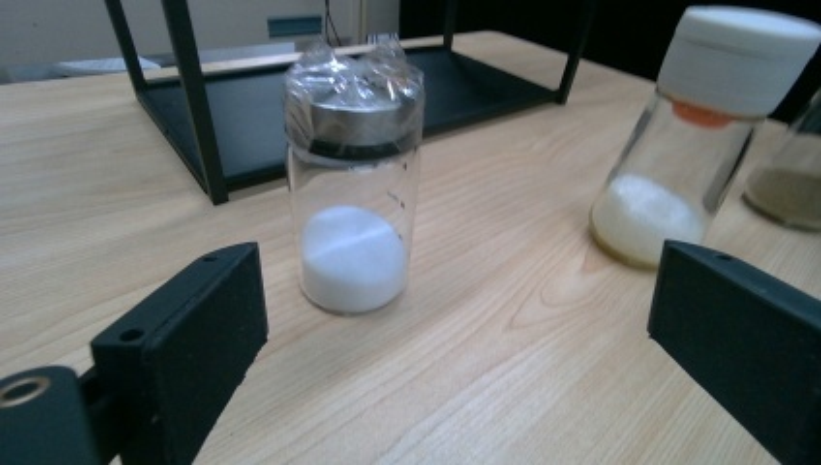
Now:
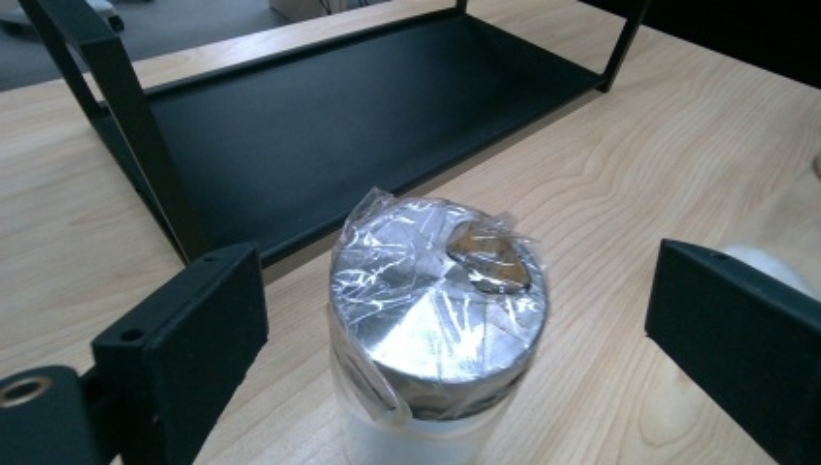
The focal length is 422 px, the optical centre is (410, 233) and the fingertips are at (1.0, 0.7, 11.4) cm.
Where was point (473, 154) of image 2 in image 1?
[441, 131]
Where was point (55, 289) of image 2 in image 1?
[94, 184]
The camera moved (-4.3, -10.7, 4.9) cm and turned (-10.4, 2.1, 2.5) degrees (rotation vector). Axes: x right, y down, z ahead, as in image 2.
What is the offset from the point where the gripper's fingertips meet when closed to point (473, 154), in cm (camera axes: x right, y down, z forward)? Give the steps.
In image 1: (441, 131)
Lens distortion: small
With the camera's turn undone = (441, 131) rotated by (10.4, -2.1, -2.5) degrees = (420, 44)
Shift in y = 44 − 154 = -110 px
Pixels from centre = 44 − 233 = -189 px
Depth = (focal length × move down − pixels from centre × move ahead) ÷ shift = (422 × (-10.7) − (-189) × 4.9) ÷ (-110) = (-4515.4 − (-926.1)) ÷ (-110) = -3589.3 ÷ (-110) = 32.6 cm
Right of the camera = (x − centre x) × depth ÷ focal length = (473 − 410) × 32.6 ÷ 422 = 4.9 cm
Down from the camera = (y − centre y) × depth ÷ focal length = (154 − 233) × 32.6 ÷ 422 = -6.1 cm
Offset = (right, down, depth) − fingertips = (4.9, -6.1, 32.6) − (1.0, 0.7, 11.4) = (3.9, -6.8, 21.2) cm
Between the fingers? no
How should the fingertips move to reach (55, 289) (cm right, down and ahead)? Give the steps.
In image 1: (94, 184)
Lens distortion: small
With the camera's turn undone = (94, 184) rotated by (10.4, -2.1, -2.5) degrees = (53, 117)
Shift in y = 117 − 289 = -172 px
Pixels from centre = 117 − 233 = -116 px
Depth = (focal length × move down − pixels from centre × move ahead) ÷ shift = (422 × (-10.7) − (-116) × 4.9) ÷ (-172) = (-4515.4 − (-568.4)) ÷ (-172) = -3947 ÷ (-172) = 22.9 cm
Right of the camera ≈ -19.5 cm
Down from the camera ≈ 3.1 cm
Offset = (right, down, depth) − fingertips = (-19.5, 3.1, 22.9) − (1.0, 0.7, 11.4) = (-20.5, 2.4, 11.5) cm
Between the fingers? no
